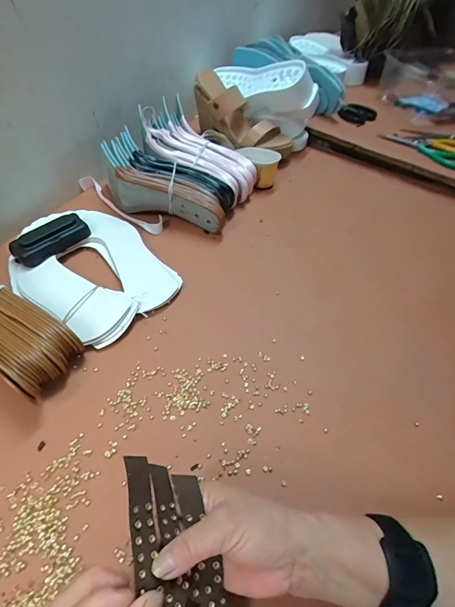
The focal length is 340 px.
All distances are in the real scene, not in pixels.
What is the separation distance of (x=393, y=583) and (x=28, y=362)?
369mm

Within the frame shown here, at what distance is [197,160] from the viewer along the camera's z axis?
58.1 centimetres

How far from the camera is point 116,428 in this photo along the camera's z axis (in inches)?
14.54

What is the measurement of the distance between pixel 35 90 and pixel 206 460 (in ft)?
1.768

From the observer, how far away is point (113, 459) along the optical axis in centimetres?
35.0

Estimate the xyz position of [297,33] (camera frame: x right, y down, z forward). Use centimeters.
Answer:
(20.5, -79.1, 100.4)

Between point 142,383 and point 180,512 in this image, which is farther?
point 142,383

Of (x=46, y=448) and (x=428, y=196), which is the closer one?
(x=46, y=448)

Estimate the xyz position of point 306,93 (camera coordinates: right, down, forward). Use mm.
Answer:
(150, -400, 653)

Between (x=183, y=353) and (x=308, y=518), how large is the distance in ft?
0.756

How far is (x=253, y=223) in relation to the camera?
58.6 cm

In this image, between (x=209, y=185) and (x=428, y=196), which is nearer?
(x=209, y=185)

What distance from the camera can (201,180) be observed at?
0.555m

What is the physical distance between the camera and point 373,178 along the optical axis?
72.3cm

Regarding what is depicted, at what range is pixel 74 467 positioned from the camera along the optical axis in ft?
1.126

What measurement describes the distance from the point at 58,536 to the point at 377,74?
1.076m

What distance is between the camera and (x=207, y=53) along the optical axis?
0.763 m

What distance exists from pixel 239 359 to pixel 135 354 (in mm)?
129

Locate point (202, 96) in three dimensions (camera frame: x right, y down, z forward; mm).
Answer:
(-48, -406, 671)

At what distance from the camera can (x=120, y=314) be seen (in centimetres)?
43.5

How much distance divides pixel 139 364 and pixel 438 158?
0.675 metres

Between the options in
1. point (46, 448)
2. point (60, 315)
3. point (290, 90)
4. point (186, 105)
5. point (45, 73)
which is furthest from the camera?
point (186, 105)

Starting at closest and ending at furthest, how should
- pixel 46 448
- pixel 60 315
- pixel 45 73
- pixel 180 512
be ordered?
1. pixel 180 512
2. pixel 46 448
3. pixel 60 315
4. pixel 45 73
